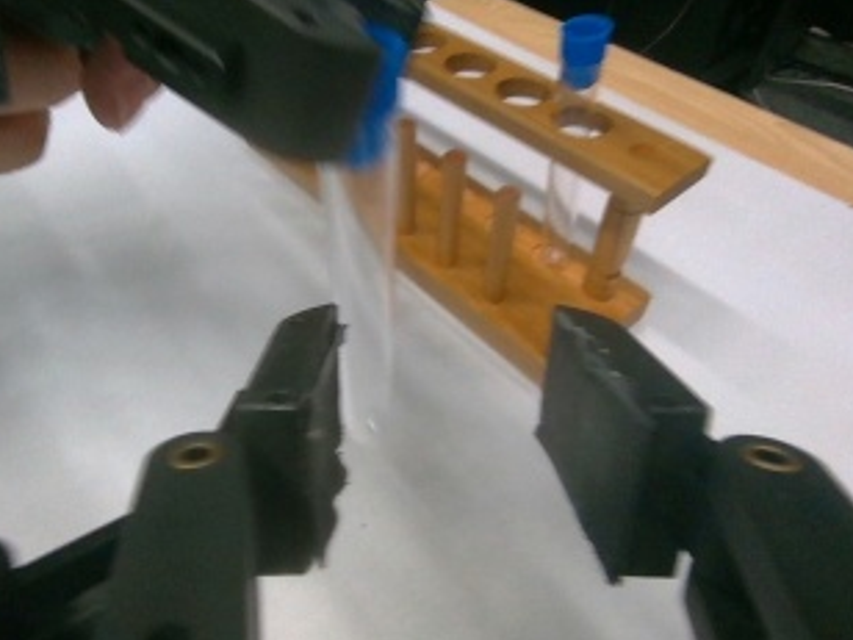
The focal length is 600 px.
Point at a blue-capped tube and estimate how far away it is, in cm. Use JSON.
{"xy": [358, 178], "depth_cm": 10.8}
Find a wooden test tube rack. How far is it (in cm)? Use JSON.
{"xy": [472, 242], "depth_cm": 29.0}
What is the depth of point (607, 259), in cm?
24.7
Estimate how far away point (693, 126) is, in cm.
42.0
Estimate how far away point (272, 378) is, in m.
0.079
